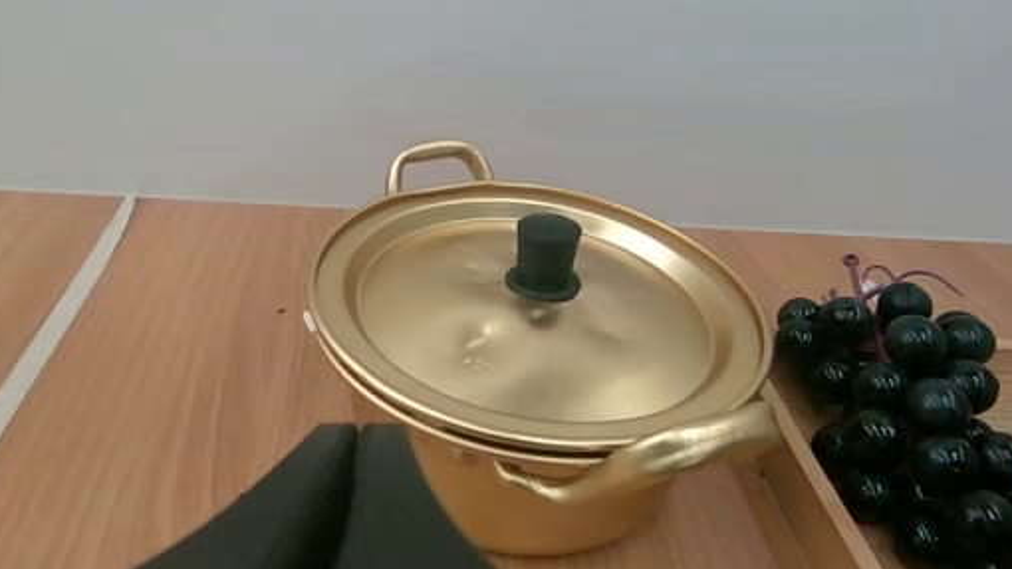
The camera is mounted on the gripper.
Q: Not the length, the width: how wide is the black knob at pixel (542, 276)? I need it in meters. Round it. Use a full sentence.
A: In reality, the black knob at pixel (542, 276) is 0.02 meters wide.
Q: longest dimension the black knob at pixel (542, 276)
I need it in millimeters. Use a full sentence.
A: The estimated length of the black knob at pixel (542, 276) is 31 millimeters.
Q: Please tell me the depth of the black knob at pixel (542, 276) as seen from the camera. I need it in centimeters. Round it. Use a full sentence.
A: The distance from the camera to the black knob at pixel (542, 276) is 28 centimeters.
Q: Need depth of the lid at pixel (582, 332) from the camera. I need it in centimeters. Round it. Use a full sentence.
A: The lid at pixel (582, 332) has a depth from the camera of 27 centimeters.
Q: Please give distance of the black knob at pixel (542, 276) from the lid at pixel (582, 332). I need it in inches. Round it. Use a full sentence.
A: In the real scene, the black knob at pixel (542, 276) and the lid at pixel (582, 332) are separated by 1 inch, point to point.
